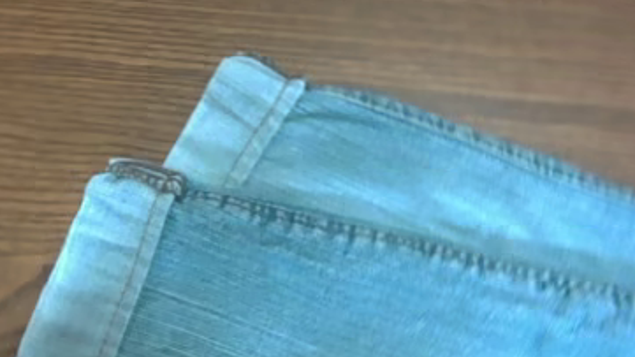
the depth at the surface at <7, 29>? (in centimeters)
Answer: About 24.8 centimeters.
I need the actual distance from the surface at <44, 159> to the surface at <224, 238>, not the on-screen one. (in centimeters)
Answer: About 8.5 centimeters.
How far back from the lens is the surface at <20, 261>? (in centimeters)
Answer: About 22.5 centimeters.
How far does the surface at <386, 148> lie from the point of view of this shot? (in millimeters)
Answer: About 251 millimeters.
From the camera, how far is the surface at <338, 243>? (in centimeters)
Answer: About 24.0 centimeters.
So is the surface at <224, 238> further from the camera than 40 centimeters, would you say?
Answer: No.
